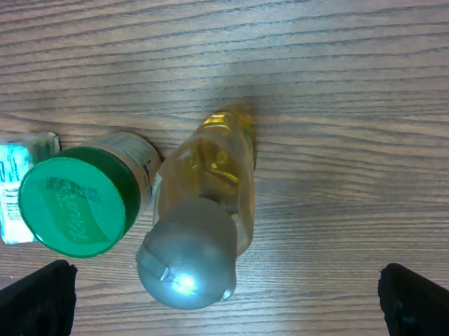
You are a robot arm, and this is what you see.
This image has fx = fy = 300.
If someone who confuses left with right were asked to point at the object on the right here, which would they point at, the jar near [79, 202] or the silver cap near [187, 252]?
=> the jar
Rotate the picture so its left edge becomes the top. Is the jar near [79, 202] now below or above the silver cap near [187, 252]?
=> above
